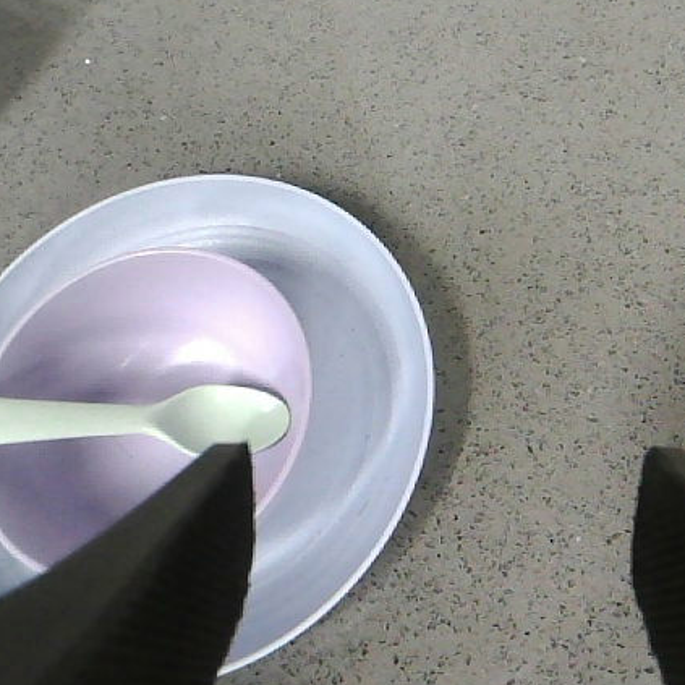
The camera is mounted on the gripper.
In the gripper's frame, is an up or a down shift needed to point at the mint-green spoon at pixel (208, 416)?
down
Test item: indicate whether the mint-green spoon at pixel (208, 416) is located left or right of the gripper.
left
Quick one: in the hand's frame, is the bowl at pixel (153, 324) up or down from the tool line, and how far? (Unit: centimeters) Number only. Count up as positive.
-6.6
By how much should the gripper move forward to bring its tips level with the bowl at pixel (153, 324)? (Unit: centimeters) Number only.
23.2
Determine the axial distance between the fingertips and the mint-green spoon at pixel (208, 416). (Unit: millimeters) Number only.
199
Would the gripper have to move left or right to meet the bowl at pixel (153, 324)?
left
